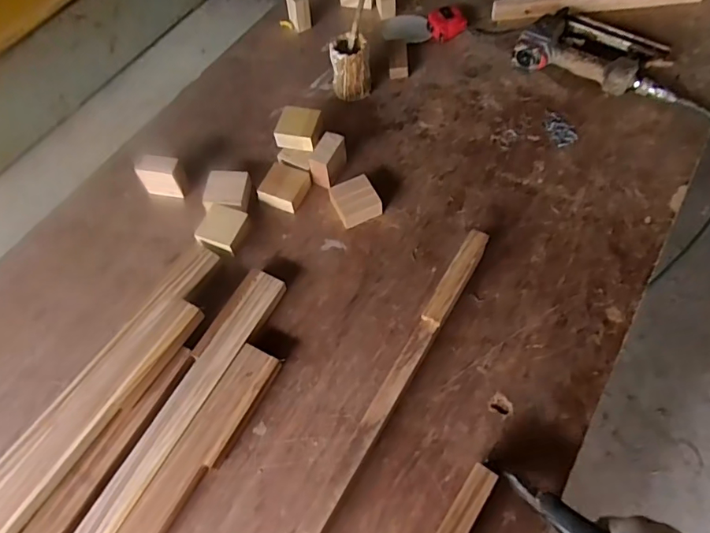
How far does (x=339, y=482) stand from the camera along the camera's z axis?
1.762 feet

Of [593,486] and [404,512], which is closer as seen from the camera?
[404,512]

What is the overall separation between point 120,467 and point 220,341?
0.182 m

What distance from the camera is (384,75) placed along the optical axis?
87.2 centimetres

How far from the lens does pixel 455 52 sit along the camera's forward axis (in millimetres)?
889

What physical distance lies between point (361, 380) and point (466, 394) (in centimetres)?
13.2

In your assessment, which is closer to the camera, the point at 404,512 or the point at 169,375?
the point at 404,512

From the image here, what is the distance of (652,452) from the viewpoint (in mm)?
1218

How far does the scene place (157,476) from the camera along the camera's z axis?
0.572 metres

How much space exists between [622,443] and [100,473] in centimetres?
117.5

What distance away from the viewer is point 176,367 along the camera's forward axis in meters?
0.629

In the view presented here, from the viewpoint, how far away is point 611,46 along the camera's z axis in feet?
2.773

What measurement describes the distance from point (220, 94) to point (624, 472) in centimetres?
123.6

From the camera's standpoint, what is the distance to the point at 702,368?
4.251 ft

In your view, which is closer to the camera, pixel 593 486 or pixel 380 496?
pixel 380 496

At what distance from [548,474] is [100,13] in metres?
2.065

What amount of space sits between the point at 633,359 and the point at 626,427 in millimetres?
177

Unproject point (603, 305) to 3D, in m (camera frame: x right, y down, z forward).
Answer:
(0.327, 0.051, 0.651)

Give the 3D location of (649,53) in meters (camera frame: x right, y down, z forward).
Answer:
(0.490, -0.354, 0.822)

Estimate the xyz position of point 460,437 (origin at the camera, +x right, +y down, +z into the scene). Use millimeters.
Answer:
(126, 203, 589)

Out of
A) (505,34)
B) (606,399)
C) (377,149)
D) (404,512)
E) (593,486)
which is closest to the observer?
(404,512)

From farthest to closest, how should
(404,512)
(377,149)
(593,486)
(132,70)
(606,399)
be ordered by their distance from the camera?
1. (132,70)
2. (606,399)
3. (593,486)
4. (377,149)
5. (404,512)

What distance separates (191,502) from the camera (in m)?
0.580
